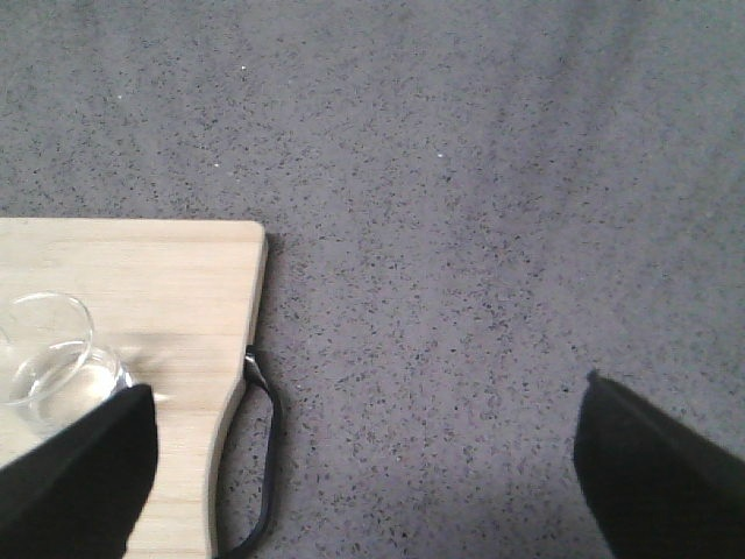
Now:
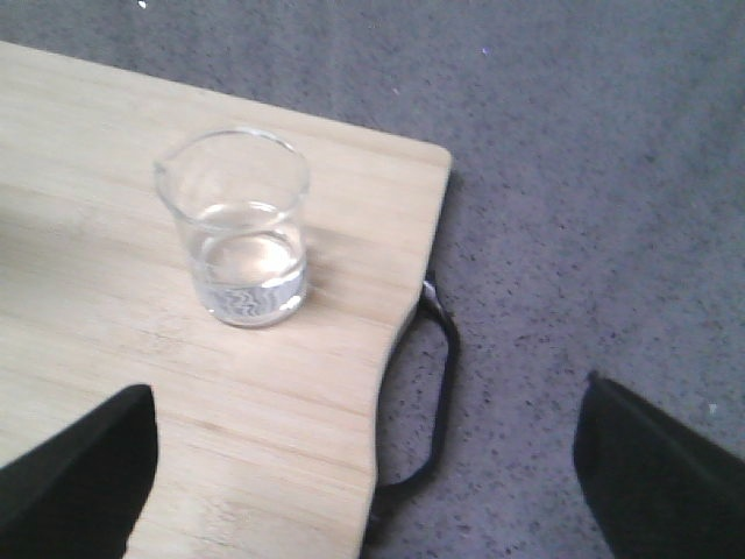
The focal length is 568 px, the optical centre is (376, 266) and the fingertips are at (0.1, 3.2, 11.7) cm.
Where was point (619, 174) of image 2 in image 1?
[421, 200]
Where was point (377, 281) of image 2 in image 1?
[202, 371]
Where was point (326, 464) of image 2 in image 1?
[165, 554]
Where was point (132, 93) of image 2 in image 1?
out of view
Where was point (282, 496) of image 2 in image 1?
out of view
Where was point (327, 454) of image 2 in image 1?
[166, 546]
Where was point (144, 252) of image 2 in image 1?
out of view
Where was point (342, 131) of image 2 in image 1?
[159, 227]
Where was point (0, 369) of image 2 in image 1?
out of view
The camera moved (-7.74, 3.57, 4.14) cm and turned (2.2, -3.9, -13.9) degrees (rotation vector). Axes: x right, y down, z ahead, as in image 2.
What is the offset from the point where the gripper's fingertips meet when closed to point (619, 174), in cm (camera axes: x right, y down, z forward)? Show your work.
In image 1: (421, 200)
Lens distortion: small
Corrected for the turn = (421, 200) rotated by (-2.2, 3.9, 13.9) degrees = (472, 239)
Shift in x = 472 − 619 = -147 px
Pixels from centre = 472 − 376 = 96 px
Depth = (focal length × move right − pixels from centre × move ahead) / shift = (568 × (-7.74) − 96 × 4.14) / (-147) = (-4396.32 − 397.44) / (-147) = -4793.76 / (-147) = 32.6 cm
Right of the camera = (x − centre x) × depth / focal length = (619 − 376) × 32.6 / 568 = 13.9 cm
Down from the camera = (y − centre y) × depth / focal length = (174 − 266) × 32.6 / 568 = -5.3 cm
From the fingertips = (right, down, depth) − fingertips = (13.9, -5.3, 32.6) − (0.1, 3.2, 11.7) = (13.8, -8.5, 20.9) cm
Is that point where the fingertips would close? no
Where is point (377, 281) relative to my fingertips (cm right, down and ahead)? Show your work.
In image 1: (202, 371)
Lens distortion: small
Corrected for the turn = (202, 371) rotated by (-2.2, 3.9, 13.9) degrees = (220, 351)
Shift in x = 220 − 377 = -157 px
Pixels from centre = 220 − 376 = -156 px
Depth = (focal length × move right − pixels from centre × move ahead) / shift = (568 × (-7.74) − (-156) × 4.14) / (-157) = (-4396.32 − (-645.84)) / (-157) = -3750.48 / (-157) = 23.9 cm
Right of the camera = (x − centre x) × depth / focal length = (377 − 376) × 23.9 / 568 = 0.0 cm
Down from the camera = (y − centre y) × depth / focal length = (281 − 266) × 23.9 / 568 = 0.6 cm
From the fingertips = (right, down, depth) − fingertips = (0.0, 0.6, 23.9) − (0.1, 3.2, 11.7) = (-0.1, -2.6, 12.2) cm
Is that point where the fingertips would close? no
